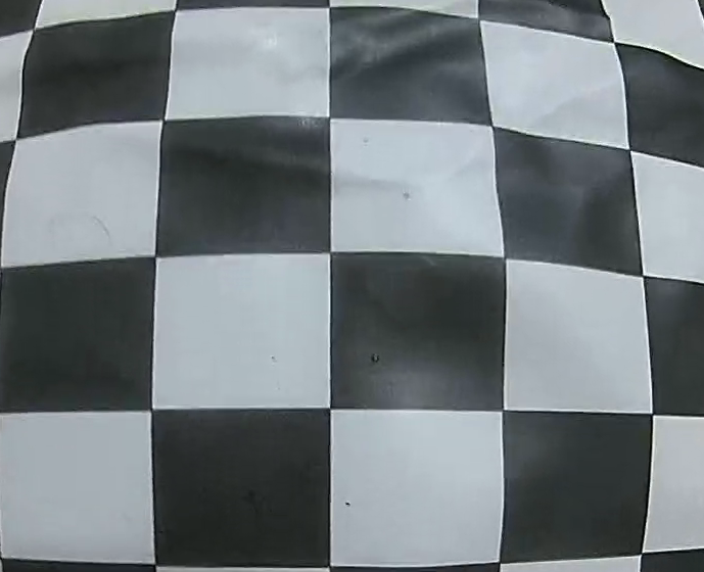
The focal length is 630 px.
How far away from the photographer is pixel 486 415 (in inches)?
5.97

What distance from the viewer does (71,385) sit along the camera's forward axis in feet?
0.475

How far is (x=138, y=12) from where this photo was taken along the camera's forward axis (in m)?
0.168

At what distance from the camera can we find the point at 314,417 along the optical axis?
14.8 centimetres

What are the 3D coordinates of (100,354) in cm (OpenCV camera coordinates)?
(-6.2, 1.5, 14.7)

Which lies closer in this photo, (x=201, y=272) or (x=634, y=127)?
(x=201, y=272)

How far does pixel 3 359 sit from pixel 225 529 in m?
0.073

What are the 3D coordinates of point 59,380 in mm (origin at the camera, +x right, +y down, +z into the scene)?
(-73, 21, 145)

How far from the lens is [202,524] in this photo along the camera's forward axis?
14.0 centimetres

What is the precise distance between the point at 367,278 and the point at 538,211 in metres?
0.050

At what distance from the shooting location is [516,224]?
0.163m

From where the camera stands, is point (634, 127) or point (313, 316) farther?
point (634, 127)

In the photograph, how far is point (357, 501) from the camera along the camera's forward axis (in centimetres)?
14.5

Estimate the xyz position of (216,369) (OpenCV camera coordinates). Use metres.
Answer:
(-0.033, 0.020, 0.149)

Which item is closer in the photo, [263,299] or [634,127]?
[263,299]

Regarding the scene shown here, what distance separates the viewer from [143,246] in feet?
0.504

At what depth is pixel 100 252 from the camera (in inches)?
6.00

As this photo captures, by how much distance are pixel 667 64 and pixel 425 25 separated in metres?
0.080

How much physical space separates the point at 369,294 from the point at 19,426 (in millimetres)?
94

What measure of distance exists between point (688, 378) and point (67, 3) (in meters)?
0.211

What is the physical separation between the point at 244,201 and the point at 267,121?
0.024 metres
